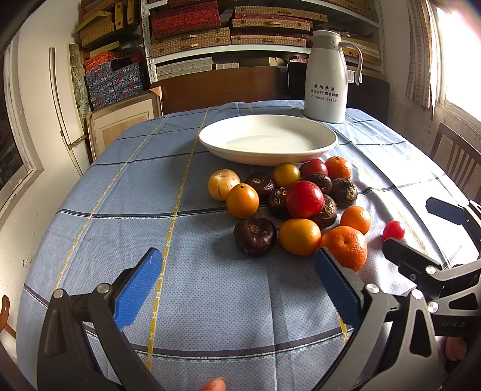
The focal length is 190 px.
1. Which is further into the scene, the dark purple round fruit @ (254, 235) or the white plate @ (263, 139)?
white plate
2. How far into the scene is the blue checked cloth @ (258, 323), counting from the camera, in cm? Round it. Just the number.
12
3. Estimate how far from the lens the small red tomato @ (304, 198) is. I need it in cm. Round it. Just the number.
17
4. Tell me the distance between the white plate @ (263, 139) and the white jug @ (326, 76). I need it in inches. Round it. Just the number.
12
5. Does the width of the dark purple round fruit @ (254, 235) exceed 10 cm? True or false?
False.
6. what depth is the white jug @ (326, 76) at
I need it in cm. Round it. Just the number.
40
